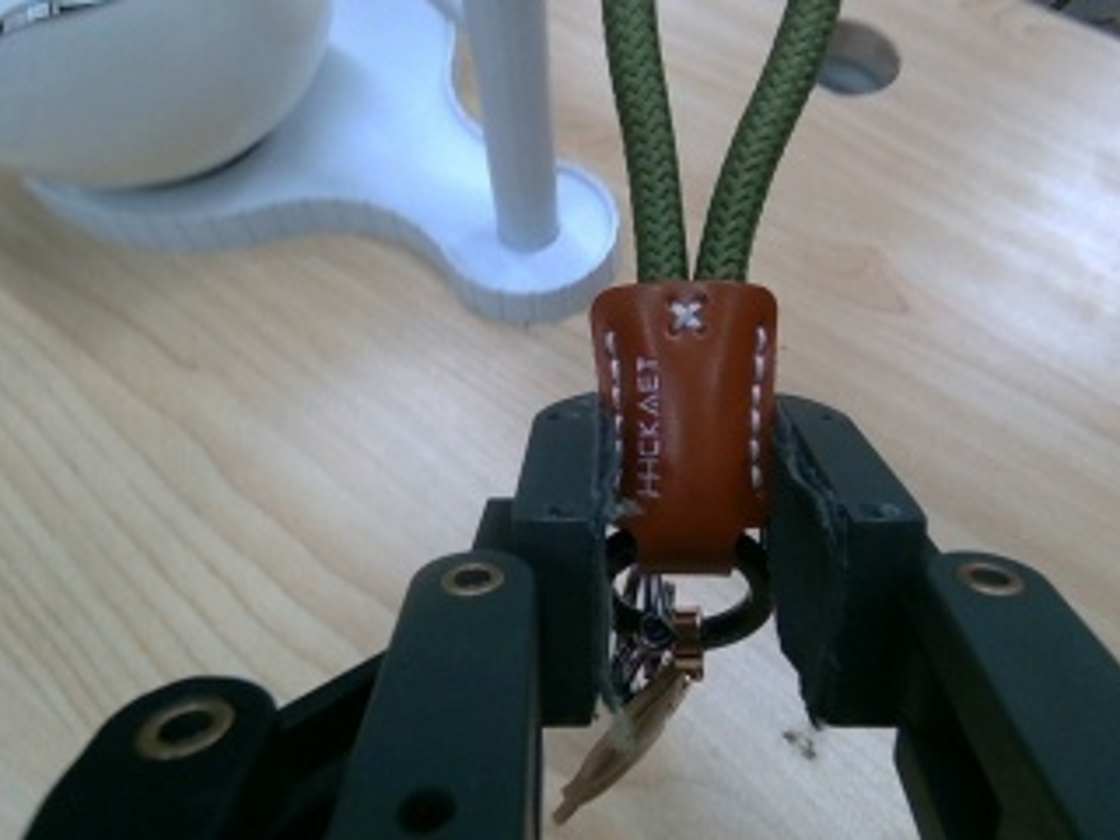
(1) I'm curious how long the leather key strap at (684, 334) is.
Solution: Roughly 3.6cm.
